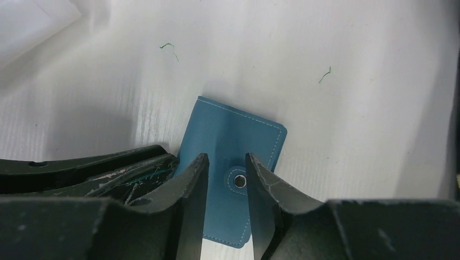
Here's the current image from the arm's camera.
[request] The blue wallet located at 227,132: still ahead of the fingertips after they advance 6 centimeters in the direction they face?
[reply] no
